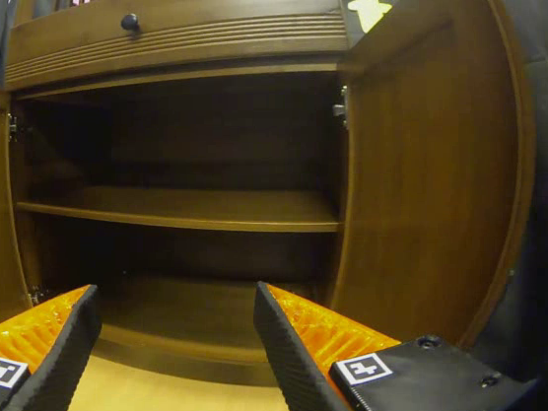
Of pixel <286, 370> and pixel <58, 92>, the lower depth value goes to pixel <286, 370>.
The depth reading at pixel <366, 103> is 0.292 metres.
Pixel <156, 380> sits 0.523 metres from the camera.
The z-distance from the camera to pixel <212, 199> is 0.564 metres.
